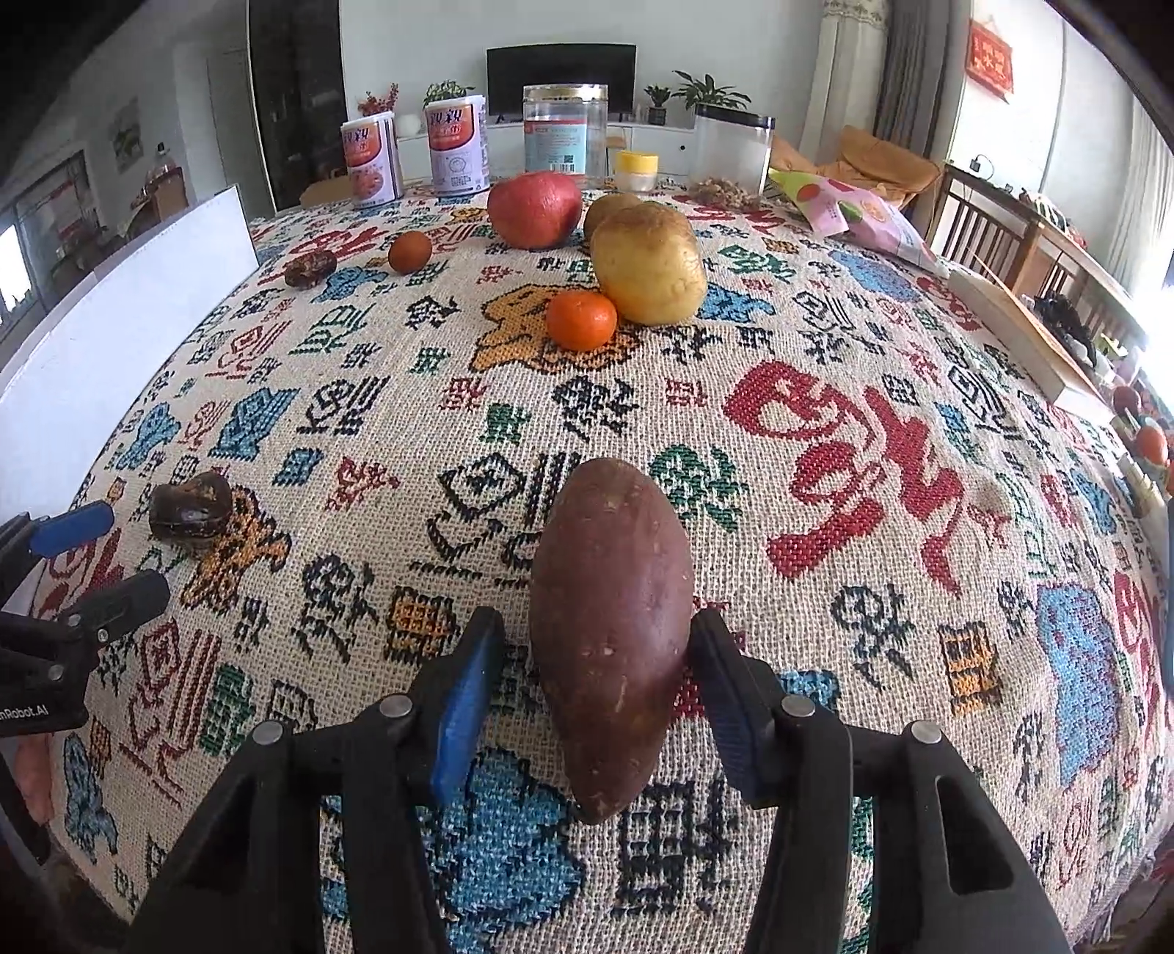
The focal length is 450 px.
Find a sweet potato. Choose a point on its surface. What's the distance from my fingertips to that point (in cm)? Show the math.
Where the fingertips would meet: pixel (596, 630), depth ≈ 12.9 cm
Sweet potato: pixel (613, 624), depth ≈ 8.8 cm
Ahead = object depth - fingertip depth = 8.8 - 12.9 = -4.1 cm
Right of the fingertips ≈ 0.3 cm
Down from the fingertips ≈ -1.3 cm
Straight-line distance = sqrt(ahead^2 + right^2 + down^2) = sqrt((-4.1)^2 + 0.3^2 + (-1.3)^2) = 4.3 cm
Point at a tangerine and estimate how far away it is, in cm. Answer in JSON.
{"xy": [580, 318], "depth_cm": 18.8}
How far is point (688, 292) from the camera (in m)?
0.186
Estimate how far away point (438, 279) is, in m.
0.252
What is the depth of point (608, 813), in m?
0.085
